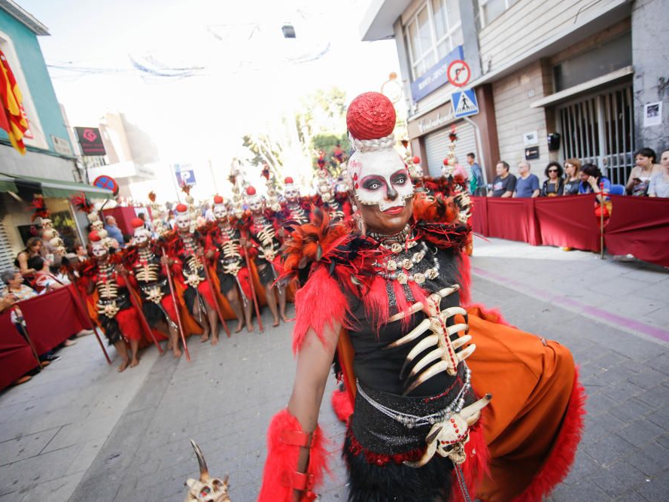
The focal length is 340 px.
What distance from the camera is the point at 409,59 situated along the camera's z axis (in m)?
14.0

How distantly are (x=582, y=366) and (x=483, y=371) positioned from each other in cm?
185

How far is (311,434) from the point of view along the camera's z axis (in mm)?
1293

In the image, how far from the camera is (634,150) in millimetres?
7015

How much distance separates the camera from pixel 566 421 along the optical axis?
1.69 metres

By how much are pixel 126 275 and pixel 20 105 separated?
24.0 ft

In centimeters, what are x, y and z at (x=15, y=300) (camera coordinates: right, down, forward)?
(-514, 80, 571)

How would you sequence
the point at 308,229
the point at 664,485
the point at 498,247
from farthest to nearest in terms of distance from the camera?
1. the point at 498,247
2. the point at 664,485
3. the point at 308,229

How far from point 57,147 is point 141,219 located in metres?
10.0

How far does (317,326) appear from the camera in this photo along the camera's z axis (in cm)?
129

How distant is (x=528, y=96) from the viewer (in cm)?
892

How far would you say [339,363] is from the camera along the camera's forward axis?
1.77 metres

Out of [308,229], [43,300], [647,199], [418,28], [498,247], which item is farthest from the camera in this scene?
[418,28]

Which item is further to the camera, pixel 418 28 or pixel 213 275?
pixel 418 28

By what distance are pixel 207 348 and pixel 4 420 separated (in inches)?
93.6

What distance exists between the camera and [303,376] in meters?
1.30

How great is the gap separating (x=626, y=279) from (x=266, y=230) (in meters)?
5.26

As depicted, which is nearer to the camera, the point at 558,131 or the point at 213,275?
the point at 213,275

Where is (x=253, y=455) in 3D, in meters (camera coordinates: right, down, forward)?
(-0.66, 1.66, 2.80)

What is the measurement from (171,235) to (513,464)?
5723 mm

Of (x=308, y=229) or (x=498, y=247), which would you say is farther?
(x=498, y=247)

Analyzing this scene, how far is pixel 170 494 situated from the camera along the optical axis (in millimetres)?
2610

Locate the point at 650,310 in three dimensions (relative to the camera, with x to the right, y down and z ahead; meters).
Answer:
(3.43, 0.64, 3.59)
